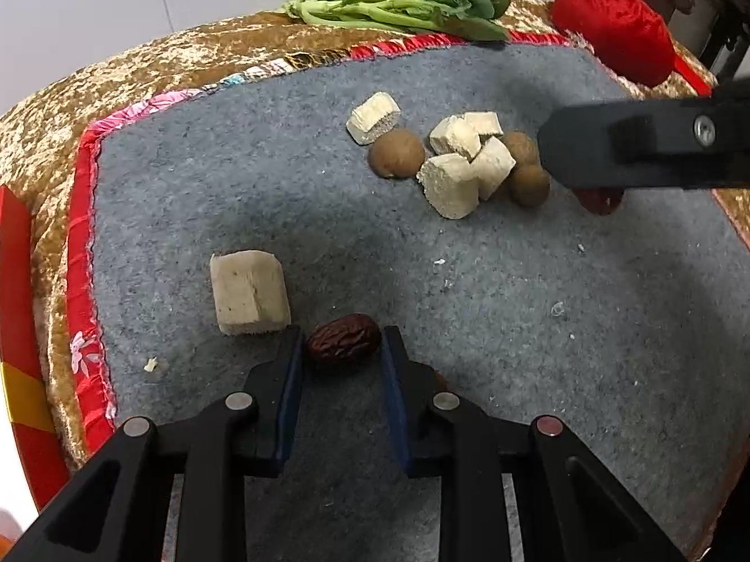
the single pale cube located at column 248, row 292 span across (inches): 1
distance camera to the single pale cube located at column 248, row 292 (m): 0.11
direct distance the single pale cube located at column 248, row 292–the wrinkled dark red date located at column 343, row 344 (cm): 4
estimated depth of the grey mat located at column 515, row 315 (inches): 5
